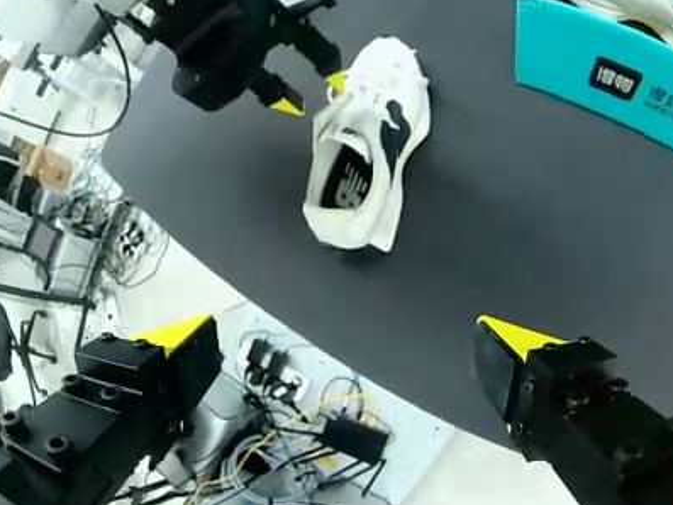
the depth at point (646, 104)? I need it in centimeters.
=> 26.1 cm
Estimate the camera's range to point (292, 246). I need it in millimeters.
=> 471 mm
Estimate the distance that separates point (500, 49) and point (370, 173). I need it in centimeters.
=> 26.4 cm
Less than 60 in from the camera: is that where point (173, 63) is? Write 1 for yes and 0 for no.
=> 1
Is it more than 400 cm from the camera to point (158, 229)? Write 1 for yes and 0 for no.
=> 0
